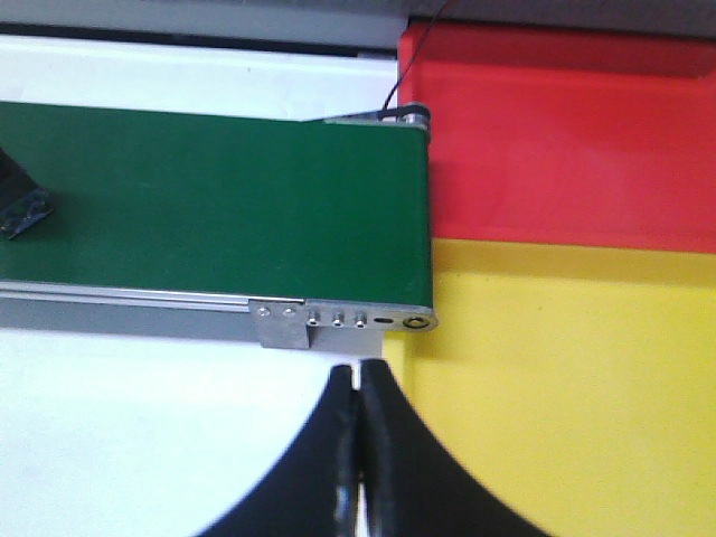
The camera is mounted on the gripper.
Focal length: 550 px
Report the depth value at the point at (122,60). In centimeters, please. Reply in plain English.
Relative to the camera, the point at (122,60) sits at a depth of 53.9 cm.

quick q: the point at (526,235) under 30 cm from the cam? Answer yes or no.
No

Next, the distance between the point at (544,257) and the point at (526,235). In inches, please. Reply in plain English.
The estimated distance from the point at (526,235) to the point at (544,257) is 0.9 in.

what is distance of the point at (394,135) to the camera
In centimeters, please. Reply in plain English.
In this image, the depth of the point at (394,135) is roughly 40.0 cm.

